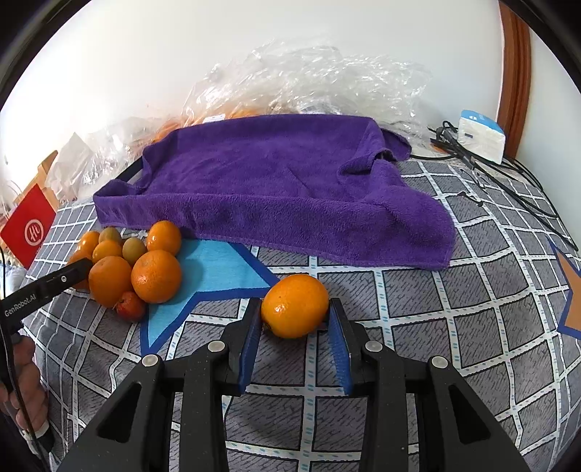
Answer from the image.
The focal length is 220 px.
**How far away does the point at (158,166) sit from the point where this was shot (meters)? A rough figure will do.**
0.28m, roughly.

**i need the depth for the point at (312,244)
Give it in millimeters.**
Looks like 147mm.

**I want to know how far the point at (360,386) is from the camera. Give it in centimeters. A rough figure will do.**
The point at (360,386) sits about 6cm away.

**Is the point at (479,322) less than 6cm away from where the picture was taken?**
nope

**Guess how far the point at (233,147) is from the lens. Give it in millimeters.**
I'd say 285mm.

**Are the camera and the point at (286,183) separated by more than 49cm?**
nope

